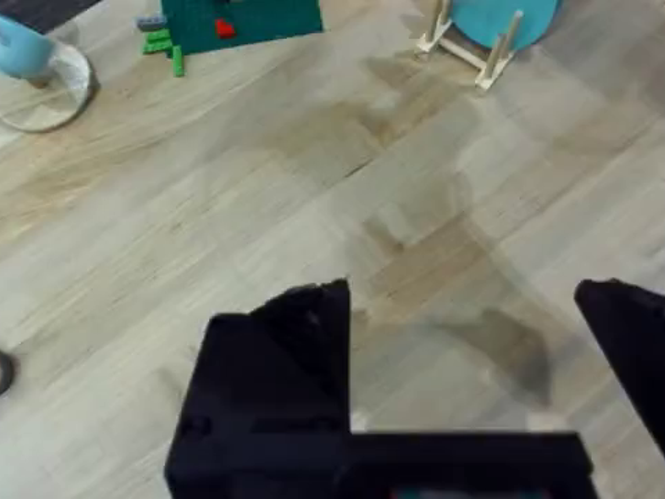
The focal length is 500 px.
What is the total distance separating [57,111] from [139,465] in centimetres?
34.1

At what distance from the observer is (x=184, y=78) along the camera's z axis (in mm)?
512

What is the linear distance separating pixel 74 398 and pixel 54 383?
23 millimetres

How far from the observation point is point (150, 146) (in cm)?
49.5

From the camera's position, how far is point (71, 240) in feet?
1.562

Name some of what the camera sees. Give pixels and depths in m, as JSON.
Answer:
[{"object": "dish", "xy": [46, 104], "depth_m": 0.505}]

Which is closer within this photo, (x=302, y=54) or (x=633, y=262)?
(x=633, y=262)

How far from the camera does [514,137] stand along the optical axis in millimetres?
474

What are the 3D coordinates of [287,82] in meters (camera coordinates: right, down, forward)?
(-0.044, -0.165, 0.504)

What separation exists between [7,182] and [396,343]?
0.400 meters

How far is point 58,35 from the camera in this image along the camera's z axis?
1.754 ft

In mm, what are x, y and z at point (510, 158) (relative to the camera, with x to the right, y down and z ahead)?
(167, -85, 469)

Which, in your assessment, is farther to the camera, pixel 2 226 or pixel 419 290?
pixel 2 226

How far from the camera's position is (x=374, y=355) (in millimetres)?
431

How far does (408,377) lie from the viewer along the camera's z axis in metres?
0.425

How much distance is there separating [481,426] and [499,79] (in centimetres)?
32.4

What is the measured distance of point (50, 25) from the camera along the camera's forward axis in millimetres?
538

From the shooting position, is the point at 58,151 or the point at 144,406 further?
the point at 58,151
